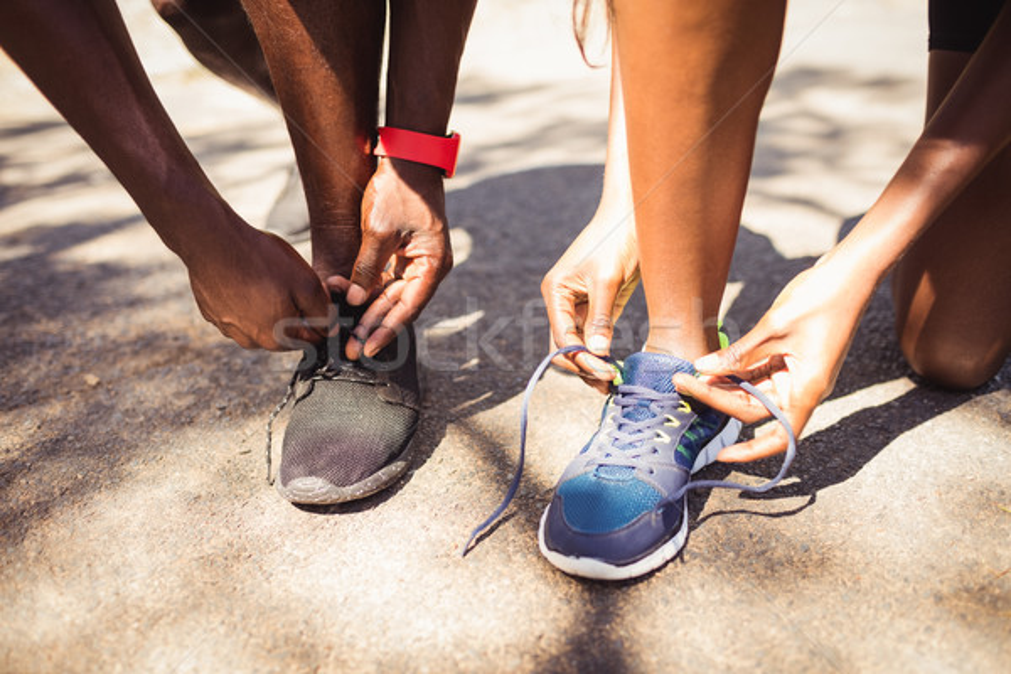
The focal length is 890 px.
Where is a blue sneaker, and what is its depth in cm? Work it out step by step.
Location: (634, 476)
Opposite edges: (580, 575), (691, 366)
Span in the image = √((691 - 580)² + (575 - 366)²) = 237 px
Physical span ≈ 18.0 cm
Depth = focal length × physical span / span in the image = 890 × 18.0 / 237 = 67.6 cm
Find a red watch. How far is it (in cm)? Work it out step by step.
Location: (420, 147)
Opposite edges: (378, 139), (457, 155)
Span in the image = √((457 - 378)² + (155 - 139)²) = 81 px
Physical span ≈ 7.1 cm
Depth = focal length × physical span / span in the image = 890 × 7.1 / 81 = 78.0 cm
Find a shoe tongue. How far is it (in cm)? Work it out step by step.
Location: (642, 411)
Opposite edges: (610, 479), (661, 354)
Span in the image = √((661 - 610)² + (479 - 354)²) = 135 px
Physical span ≈ 10.8 cm
Depth = focal length × physical span / span in the image = 890 × 10.8 / 135 = 71.2 cm
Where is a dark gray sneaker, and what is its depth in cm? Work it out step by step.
Location: (349, 423)
Opposite edges: (299, 502), (410, 327)
Span in the image = √((410 - 299)² + (502 - 327)²) = 207 px
Physical span ≈ 17.5 cm
Depth = focal length × physical span / span in the image = 890 × 17.5 / 207 = 75.2 cm
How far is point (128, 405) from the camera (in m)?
0.86
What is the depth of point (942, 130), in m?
0.68
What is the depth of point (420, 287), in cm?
77.3
